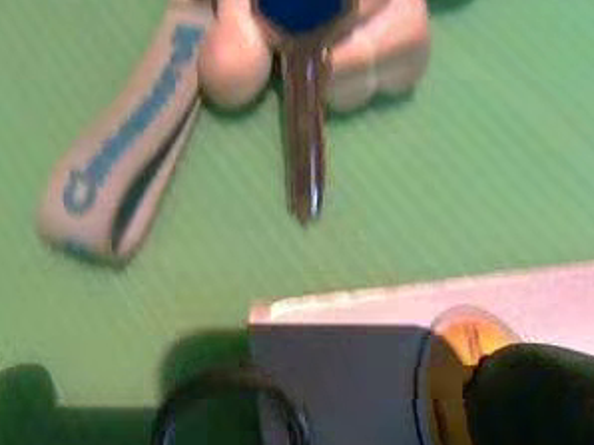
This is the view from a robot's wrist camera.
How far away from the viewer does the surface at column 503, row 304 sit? I'd say 12.9 cm.
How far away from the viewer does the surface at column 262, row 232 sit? I'd say 13.8 cm.
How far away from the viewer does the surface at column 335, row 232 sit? I'd say 13.8 cm.
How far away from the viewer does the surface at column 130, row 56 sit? I'd say 15.5 cm.
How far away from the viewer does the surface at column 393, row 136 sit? I'd say 14.5 cm.
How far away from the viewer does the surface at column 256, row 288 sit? I'd say 13.4 cm.
